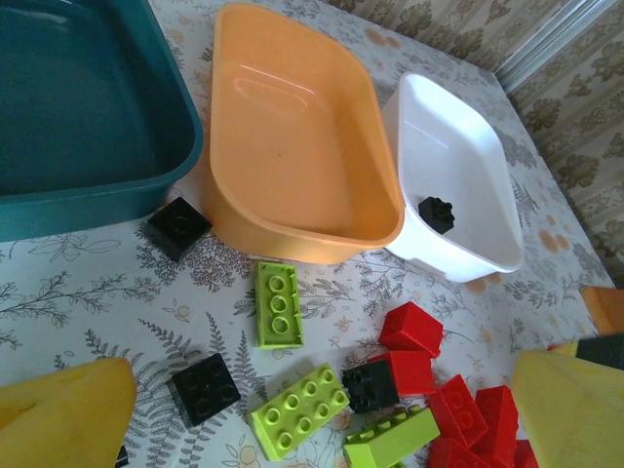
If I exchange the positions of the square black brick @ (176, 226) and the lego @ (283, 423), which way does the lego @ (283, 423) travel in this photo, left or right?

Left.

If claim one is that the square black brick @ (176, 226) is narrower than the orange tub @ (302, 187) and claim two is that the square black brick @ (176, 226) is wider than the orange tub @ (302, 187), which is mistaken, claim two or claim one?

Claim two.

